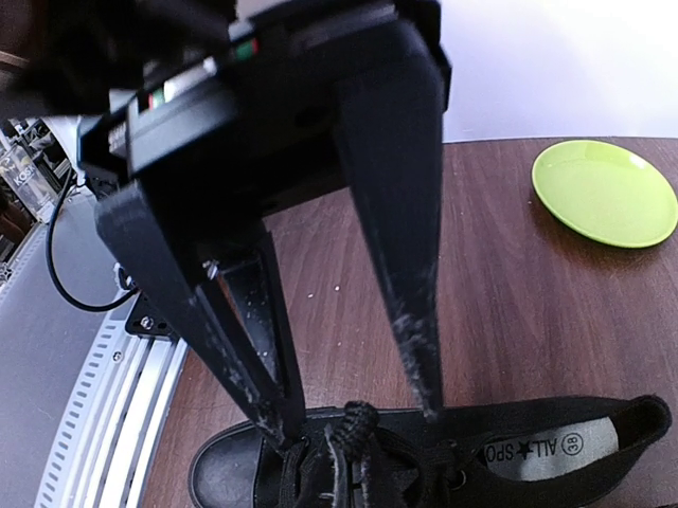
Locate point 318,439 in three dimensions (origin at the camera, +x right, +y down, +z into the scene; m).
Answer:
(-0.014, 0.101, 0.175)

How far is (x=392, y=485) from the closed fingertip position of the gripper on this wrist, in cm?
3.0

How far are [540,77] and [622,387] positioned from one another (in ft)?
1.186

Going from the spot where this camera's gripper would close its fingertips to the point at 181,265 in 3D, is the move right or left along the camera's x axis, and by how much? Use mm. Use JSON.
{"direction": "left", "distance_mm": 36}

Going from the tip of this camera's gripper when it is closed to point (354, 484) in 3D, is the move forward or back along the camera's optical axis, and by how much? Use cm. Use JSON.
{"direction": "back", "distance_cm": 2.5}

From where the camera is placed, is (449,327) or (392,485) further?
(449,327)

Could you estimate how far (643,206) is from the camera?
25.0 centimetres

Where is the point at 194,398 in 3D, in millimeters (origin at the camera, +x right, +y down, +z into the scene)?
(-116, 114, 247)

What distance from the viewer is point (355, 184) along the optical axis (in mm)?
62

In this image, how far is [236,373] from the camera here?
0.076m

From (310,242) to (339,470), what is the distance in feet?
0.879

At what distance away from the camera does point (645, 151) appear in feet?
1.006

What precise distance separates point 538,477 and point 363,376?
130 millimetres

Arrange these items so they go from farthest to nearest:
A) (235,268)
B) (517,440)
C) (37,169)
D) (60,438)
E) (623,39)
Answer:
1. (37,169)
2. (623,39)
3. (60,438)
4. (517,440)
5. (235,268)

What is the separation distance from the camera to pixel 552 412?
14.3 cm

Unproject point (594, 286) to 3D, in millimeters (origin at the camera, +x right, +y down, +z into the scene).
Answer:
(190, 26, 226)

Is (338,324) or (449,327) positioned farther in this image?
(338,324)

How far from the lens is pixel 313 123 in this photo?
0.074 meters

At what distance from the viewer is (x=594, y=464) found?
0.109 meters

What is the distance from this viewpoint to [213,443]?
0.177 meters

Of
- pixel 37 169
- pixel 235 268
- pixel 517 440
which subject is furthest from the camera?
pixel 37 169

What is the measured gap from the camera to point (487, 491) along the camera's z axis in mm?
118

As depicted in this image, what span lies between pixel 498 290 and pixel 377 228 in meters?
0.217

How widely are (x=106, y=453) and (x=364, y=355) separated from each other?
0.233 meters

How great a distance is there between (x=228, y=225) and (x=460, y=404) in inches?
7.06

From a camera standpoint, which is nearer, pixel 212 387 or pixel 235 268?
pixel 235 268

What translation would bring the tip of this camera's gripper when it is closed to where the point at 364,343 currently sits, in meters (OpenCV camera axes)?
(0.013, 0.010, 0.156)
